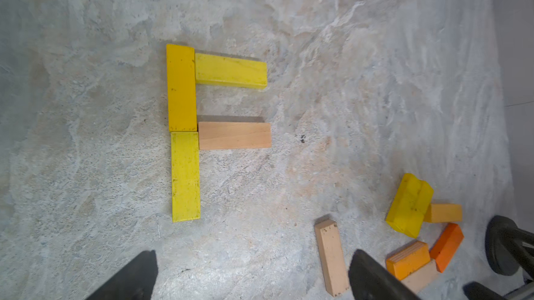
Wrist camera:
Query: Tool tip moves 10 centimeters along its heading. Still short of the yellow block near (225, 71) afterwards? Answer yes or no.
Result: yes
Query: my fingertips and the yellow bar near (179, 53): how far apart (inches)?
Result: 8.1 inches in a straight line.
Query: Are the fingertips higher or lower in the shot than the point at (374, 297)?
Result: In the shot, the fingertips appear higher than the point at (374, 297).
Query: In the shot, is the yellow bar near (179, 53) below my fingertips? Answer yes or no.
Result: No.
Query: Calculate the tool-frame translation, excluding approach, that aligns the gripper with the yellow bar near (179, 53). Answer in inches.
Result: You'd move 3.2 inches to the left and 2.7 inches up.
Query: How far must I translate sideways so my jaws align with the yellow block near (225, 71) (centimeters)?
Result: Around 3.2 centimeters to the left.
